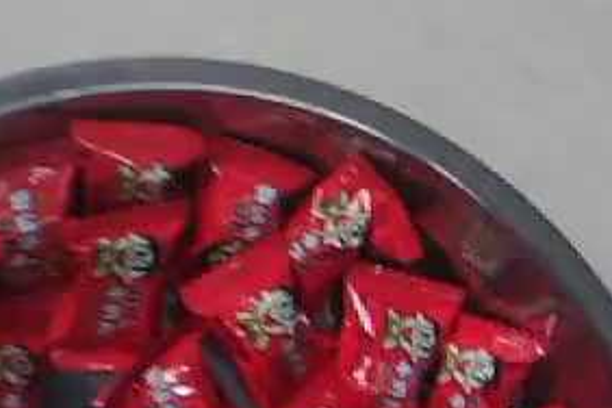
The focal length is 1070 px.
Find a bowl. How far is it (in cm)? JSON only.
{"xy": [495, 244], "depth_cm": 25.0}
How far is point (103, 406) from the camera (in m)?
0.24
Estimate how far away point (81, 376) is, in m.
0.25
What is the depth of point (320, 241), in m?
0.25
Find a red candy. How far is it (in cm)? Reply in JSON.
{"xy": [133, 161], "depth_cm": 23.7}
